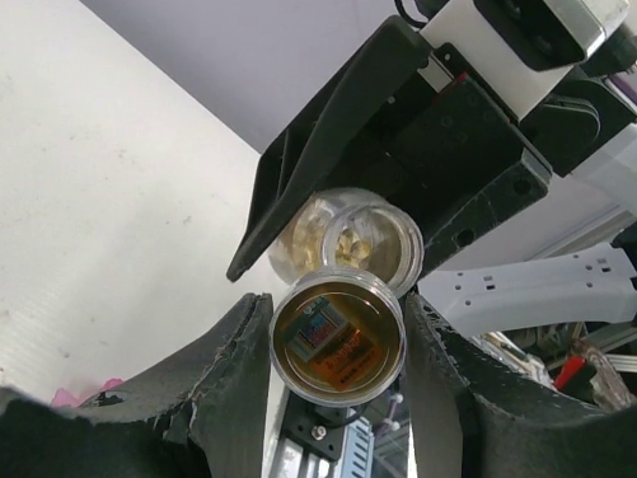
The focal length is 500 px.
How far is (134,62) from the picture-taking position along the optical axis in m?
0.62

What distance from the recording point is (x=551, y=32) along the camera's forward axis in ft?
0.57

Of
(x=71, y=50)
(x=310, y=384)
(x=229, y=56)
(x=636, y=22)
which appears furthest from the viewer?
(x=229, y=56)

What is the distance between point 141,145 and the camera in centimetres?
54.8

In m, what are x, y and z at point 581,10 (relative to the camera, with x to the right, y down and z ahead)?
(0.088, -0.076, 0.162)

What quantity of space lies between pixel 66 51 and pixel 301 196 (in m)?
0.47

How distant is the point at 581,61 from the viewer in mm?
172

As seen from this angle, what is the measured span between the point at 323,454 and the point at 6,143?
39.8 cm

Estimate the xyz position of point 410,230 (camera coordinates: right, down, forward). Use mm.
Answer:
(34, -3, 185)

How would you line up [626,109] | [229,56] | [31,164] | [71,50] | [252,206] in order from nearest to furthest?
[252,206], [626,109], [31,164], [71,50], [229,56]

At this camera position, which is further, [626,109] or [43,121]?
[43,121]

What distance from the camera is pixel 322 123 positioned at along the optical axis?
20.4cm

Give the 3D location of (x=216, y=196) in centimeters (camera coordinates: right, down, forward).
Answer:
(-11.8, -4.9, 58.5)

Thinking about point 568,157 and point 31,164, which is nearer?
point 568,157

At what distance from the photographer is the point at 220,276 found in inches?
20.35

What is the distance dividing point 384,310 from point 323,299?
0.062 feet

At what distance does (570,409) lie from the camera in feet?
0.10

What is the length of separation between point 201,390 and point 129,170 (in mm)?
479

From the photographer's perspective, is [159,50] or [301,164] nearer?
[301,164]

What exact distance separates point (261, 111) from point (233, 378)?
661 mm

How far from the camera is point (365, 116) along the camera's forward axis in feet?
0.67

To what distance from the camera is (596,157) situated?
31.1 centimetres

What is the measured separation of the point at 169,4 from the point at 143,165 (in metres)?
0.25
